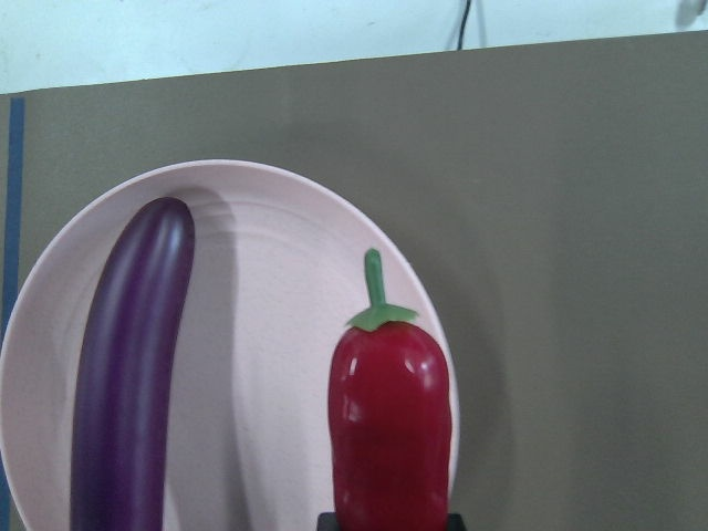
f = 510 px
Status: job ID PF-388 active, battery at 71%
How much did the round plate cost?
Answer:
I can't tell the plate's price from a photo.
Along the viewing direction, how far away is the surface at (53, 206)? Tell me briefly.
Answer:
The surface at (53, 206) sits about 31.7 centimetres away.
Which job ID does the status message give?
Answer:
PF-388
which one is more distant the pink plate near (264, 278) or the red chili pepper near (391, 425)
Tell me briefly.
Answer:
the pink plate
please estimate depth for the surface at (347, 166)
Tell me briefly.
Answer:
Close to 28.8 centimetres.
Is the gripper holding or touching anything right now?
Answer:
It appears to be holding the red pepper, with its dark fingertips on either side of the pepper at the bottom edge.
How much farther from the viewer is the surface at (586, 469) than the surface at (444, 458)? Tell me briefly.
Answer:
The gap is 12.2 centimetres.
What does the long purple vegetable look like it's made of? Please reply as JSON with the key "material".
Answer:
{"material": "smooth, shiny plastic"}
